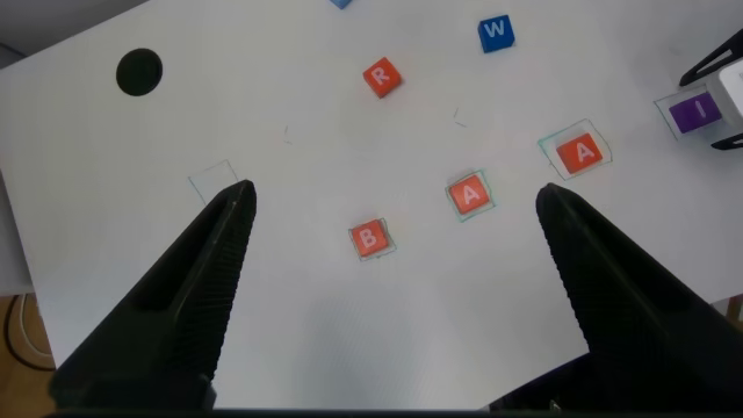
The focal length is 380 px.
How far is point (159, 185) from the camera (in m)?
0.423
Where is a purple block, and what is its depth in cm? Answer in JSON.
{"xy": [694, 112], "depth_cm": 37.1}
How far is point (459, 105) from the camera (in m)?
0.398
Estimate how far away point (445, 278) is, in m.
0.380
